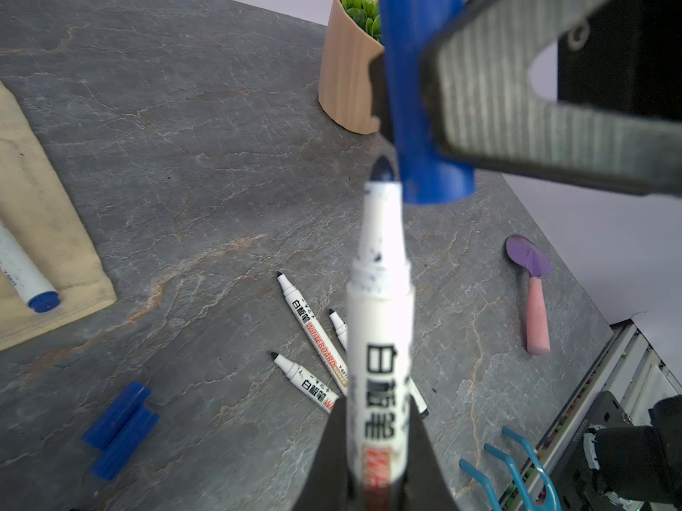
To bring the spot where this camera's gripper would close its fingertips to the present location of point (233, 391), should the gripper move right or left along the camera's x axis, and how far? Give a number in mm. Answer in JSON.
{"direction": "left", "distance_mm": 86}

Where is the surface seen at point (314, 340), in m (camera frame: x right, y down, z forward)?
(-0.021, 0.068, 0.250)

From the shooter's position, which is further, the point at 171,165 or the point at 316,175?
the point at 316,175

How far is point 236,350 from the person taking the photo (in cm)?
23.5

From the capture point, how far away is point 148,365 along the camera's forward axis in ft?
0.69

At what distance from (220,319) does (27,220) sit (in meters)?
0.14

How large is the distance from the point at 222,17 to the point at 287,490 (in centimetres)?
54.6

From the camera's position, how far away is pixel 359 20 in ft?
1.07

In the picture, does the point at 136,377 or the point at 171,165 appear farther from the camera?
the point at 171,165

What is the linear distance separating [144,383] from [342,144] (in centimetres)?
32.9

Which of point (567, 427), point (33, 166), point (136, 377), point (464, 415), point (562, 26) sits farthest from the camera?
point (567, 427)

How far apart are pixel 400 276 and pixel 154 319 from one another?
0.23m

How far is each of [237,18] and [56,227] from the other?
0.39 m

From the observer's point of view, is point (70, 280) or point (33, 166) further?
point (33, 166)

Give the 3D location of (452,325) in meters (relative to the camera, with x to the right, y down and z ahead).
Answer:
(0.131, 0.076, 0.325)

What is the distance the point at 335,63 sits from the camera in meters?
0.36

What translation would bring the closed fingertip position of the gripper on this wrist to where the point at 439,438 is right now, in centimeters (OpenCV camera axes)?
(8.3, 10.7, 16.4)

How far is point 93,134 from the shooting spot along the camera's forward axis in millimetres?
277

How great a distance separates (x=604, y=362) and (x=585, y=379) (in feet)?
0.24

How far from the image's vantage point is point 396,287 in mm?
50

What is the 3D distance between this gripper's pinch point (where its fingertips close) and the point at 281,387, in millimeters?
157

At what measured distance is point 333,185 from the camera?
0.36 meters

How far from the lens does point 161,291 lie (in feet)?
0.77

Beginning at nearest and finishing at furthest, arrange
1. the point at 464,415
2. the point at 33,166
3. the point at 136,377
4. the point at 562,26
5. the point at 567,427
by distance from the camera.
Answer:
the point at 562,26 → the point at 136,377 → the point at 33,166 → the point at 464,415 → the point at 567,427

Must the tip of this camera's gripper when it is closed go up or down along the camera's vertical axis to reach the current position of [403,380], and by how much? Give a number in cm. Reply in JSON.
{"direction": "up", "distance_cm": 2.8}

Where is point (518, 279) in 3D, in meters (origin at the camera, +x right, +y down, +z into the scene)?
(0.270, 0.035, 0.414)

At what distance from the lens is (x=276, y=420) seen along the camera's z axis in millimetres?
222
